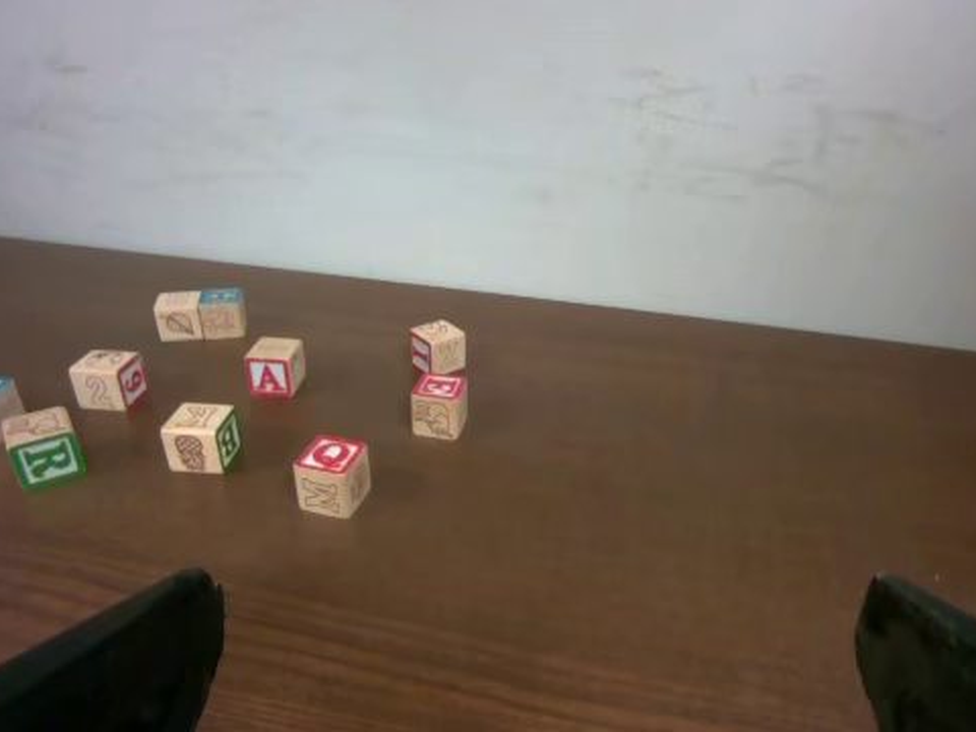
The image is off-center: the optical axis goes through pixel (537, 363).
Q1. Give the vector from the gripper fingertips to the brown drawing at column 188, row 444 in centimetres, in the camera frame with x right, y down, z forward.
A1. (-19.8, 1.1, 27.8)

